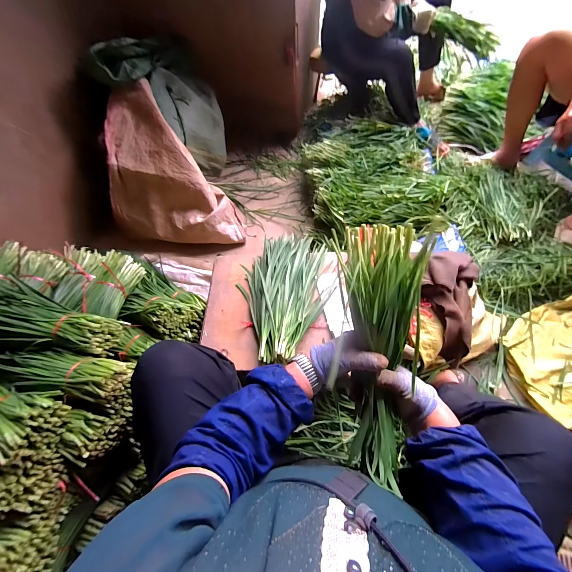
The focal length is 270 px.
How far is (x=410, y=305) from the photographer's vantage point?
389 millimetres

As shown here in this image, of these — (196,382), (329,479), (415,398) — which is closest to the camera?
(329,479)

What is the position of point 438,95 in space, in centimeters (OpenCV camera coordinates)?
(88.2, -110.5, 160.8)

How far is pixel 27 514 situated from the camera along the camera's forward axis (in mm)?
461

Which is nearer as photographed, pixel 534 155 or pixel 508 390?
pixel 508 390

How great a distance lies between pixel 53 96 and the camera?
101.0 cm

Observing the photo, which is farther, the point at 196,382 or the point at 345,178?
the point at 345,178

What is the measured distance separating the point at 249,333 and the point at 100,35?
4.270 ft

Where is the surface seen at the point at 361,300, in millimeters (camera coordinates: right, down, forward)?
(109, 21, 394)

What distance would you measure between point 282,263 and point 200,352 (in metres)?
0.362

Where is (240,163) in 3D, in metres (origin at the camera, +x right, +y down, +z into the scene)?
(-0.243, -0.646, 1.438)

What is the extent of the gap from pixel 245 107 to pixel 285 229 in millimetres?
733

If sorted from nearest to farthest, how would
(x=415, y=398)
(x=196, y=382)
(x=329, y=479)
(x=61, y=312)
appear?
1. (x=329, y=479)
2. (x=415, y=398)
3. (x=196, y=382)
4. (x=61, y=312)

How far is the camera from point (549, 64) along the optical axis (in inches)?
40.50

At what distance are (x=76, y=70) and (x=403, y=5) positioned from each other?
4.430 feet

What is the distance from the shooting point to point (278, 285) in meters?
0.736

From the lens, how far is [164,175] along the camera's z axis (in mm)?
1025

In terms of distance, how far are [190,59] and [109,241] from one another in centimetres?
90.7

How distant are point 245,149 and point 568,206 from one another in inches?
62.70

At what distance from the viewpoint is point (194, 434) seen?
36.4 centimetres

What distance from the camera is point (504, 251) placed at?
1.037 m

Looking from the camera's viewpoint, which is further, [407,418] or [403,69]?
[403,69]

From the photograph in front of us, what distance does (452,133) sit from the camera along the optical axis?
1468 millimetres
